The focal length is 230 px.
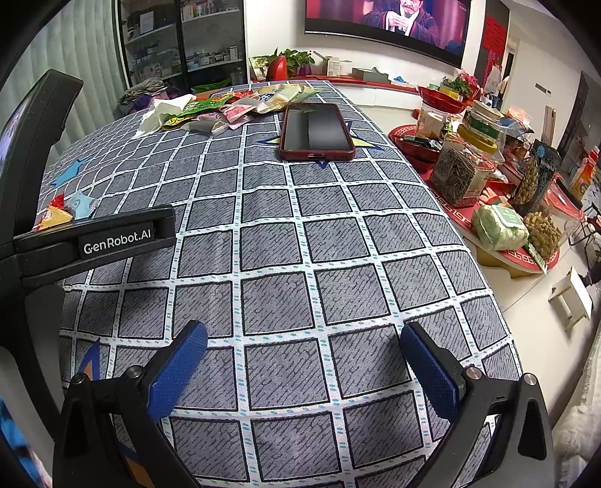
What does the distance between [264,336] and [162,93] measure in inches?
64.82

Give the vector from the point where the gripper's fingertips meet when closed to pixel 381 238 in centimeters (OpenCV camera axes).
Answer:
(5.0, -4.8, 1.6)

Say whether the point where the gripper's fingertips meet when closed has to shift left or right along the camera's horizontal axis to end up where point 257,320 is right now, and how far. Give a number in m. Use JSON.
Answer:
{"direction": "left", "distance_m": 0.025}

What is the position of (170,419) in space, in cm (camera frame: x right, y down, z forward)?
(-6.5, 8.0, 7.8)

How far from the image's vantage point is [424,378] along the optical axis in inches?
3.01

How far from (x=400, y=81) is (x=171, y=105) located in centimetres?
233.8

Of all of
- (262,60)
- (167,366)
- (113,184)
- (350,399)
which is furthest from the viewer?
(262,60)

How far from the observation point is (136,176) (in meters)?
0.20

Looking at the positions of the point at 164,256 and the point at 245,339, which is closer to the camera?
the point at 245,339

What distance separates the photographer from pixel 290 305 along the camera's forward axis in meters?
0.12

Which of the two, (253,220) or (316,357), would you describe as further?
(253,220)

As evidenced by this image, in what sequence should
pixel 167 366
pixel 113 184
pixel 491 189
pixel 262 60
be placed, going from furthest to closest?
pixel 262 60 → pixel 491 189 → pixel 113 184 → pixel 167 366

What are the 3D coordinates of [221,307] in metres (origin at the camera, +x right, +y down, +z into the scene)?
(-0.044, 0.027, 0.117)

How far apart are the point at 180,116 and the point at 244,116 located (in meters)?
0.12

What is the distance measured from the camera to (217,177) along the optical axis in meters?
0.19

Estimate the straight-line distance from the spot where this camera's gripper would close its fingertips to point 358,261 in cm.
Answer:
4.7

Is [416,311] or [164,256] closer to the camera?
[416,311]

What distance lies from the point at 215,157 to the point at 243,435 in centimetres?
23.0

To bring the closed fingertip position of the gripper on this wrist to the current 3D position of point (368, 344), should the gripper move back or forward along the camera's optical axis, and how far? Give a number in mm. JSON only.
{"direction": "back", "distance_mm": 23}

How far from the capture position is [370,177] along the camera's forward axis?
7.31 inches

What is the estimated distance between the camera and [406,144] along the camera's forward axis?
0.52 m

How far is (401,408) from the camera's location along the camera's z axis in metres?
0.09

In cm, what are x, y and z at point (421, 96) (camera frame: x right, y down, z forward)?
(36.5, -49.5, 51.8)

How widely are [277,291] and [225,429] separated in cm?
7.7

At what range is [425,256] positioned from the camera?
13.6 centimetres

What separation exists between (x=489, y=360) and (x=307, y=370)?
107 millimetres

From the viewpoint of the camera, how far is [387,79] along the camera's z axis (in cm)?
152.6
